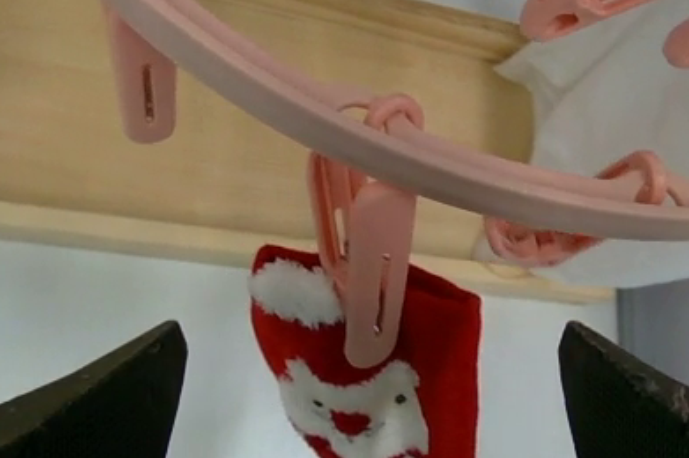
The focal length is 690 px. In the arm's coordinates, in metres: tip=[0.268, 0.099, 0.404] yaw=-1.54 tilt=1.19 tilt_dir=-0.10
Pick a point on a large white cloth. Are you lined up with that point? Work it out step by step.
Large white cloth: at (610, 99)
Spot straight below the gripper: (203, 410)
Offset right in the image: about 0.274 m
Offset up in the image: about 0.233 m
Image right, in the arm's axes = (cos(yaw), sin(yaw)) = (cos(-1.54), sin(-1.54)) = (0.031, -1.000)
Image up, in the arm's axes = (-sin(yaw), cos(yaw)) = (1.000, 0.031)
Move = offset right * image right + offset up * image up = 0.274 * (0.031, -1.000) + 0.233 * (1.000, 0.031) = (0.241, -0.267) m
New position = tip + move = (0.268, 0.099) + (0.241, -0.267) = (0.509, -0.168) m
Distance to move = sqrt(0.241^2 + (-0.267)^2) = 0.360 m
Lined up (within 0.02 m)? 0.360 >= 0.02, so no
